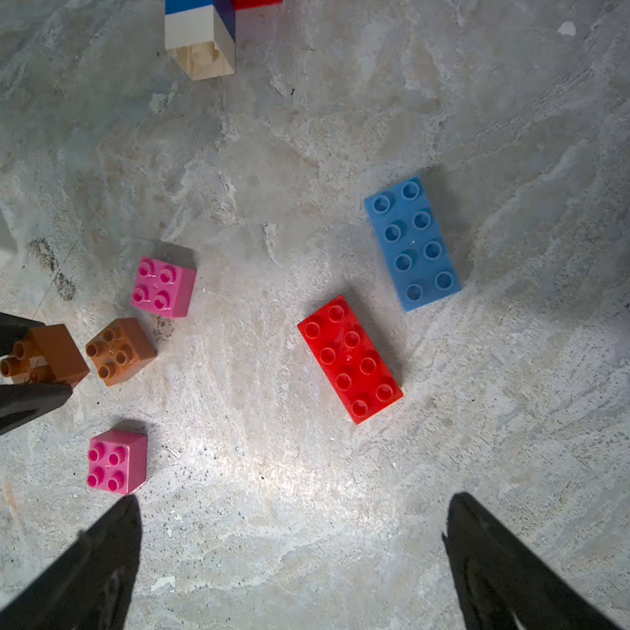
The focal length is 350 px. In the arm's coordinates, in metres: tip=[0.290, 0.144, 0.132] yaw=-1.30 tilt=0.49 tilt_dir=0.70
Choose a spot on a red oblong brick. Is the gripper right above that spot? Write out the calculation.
Red oblong brick: pixel (348, 359)
Where the gripper would land: (335, 394)
Offset right in the image: about 0.009 m
Offset up in the image: about 0.024 m
Image right, in the arm's axes = (cos(yaw), sin(yaw)) = (cos(-1.30), sin(-1.30)) = (0.267, -0.964)
Image up, in the arm's axes = (-sin(yaw), cos(yaw)) = (0.964, 0.267)
Move = offset right * image right + offset up * image up = 0.009 * (0.267, -0.964) + 0.024 * (0.964, 0.267) = (0.026, -0.002) m
Goal = tip + move = (0.290, 0.144) + (0.026, -0.002) = (0.316, 0.142) m
Length of the move = sqrt(0.026^2 + (-0.002)^2) = 0.026 m
Lined up (within 0.02 m)? 0.026 >= 0.02, so no
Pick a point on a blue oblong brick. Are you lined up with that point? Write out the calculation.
Blue oblong brick: pixel (413, 241)
Where the gripper would land: (335, 394)
Offset right in the image: about 0.042 m
Offset up in the image: about 0.084 m
Image right, in the arm's axes = (cos(yaw), sin(yaw)) = (cos(-1.30), sin(-1.30)) = (0.267, -0.964)
Image up, in the arm's axes = (-sin(yaw), cos(yaw)) = (0.964, 0.267)
Move = offset right * image right + offset up * image up = 0.042 * (0.267, -0.964) + 0.084 * (0.964, 0.267) = (0.092, -0.018) m
Goal = tip + move = (0.290, 0.144) + (0.092, -0.018) = (0.382, 0.126) m
Length of the move = sqrt(0.092^2 + (-0.018)^2) = 0.094 m
Lined up (within 0.02 m)? 0.094 >= 0.02, so no
